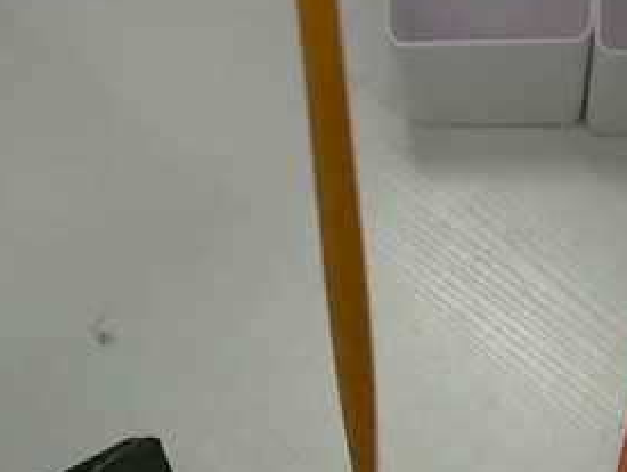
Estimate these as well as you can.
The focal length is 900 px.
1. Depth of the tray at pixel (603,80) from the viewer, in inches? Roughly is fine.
From the lens, the tray at pixel (603,80) is about 16 in away.
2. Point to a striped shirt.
I'd need a view that shows the striped shirt, and this one doesn't.
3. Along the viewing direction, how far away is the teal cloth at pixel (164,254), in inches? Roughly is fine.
There isn't a teal cloth in this view.
